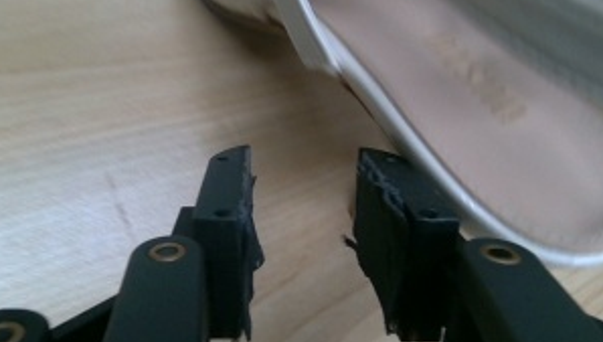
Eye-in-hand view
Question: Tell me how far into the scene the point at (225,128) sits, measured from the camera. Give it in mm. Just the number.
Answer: 144

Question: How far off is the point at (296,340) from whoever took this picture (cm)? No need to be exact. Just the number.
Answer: 13

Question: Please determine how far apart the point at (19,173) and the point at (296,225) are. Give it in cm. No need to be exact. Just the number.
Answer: 8

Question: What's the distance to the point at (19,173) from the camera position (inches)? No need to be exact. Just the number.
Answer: 5

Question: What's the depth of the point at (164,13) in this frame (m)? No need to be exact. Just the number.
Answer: 0.15

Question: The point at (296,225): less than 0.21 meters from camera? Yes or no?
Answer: yes

